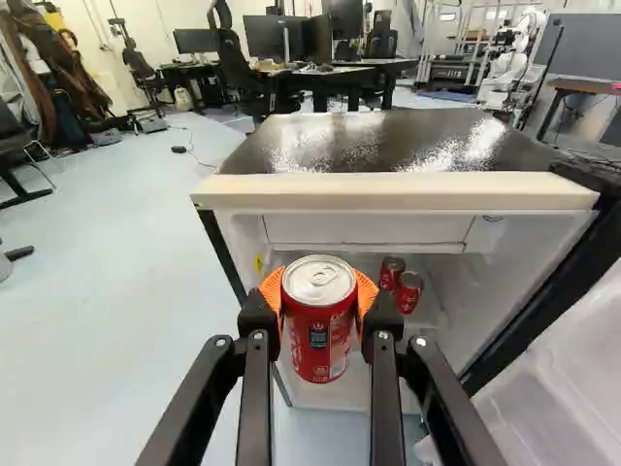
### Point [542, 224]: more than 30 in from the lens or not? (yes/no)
No.

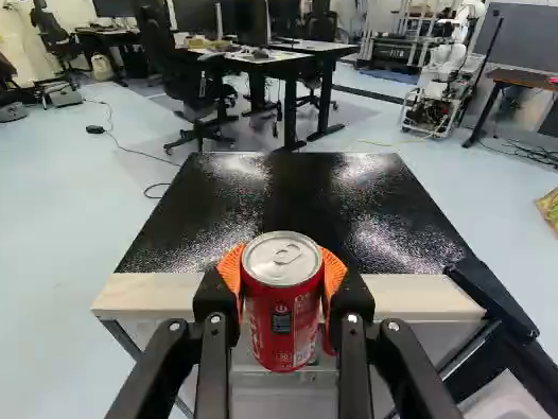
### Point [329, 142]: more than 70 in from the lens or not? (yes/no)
Yes.

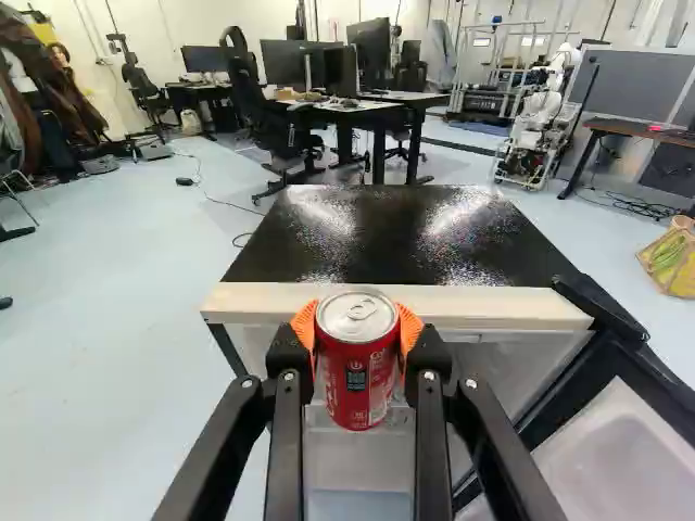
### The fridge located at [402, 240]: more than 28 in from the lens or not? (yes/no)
No.

